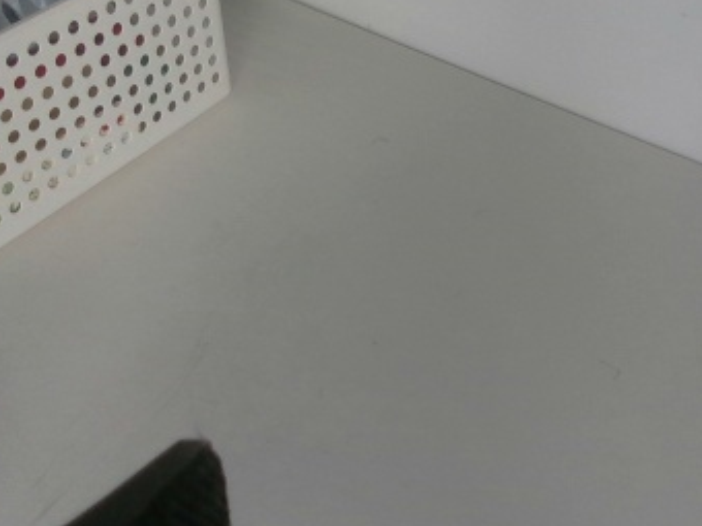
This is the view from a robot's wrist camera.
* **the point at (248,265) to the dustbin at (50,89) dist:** 163 mm
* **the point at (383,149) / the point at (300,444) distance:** 267 mm
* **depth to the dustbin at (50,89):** 612 mm
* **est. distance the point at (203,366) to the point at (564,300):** 225 mm
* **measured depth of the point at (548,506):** 480 mm
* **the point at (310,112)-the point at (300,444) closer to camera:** the point at (300,444)
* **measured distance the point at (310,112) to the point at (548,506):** 390 mm
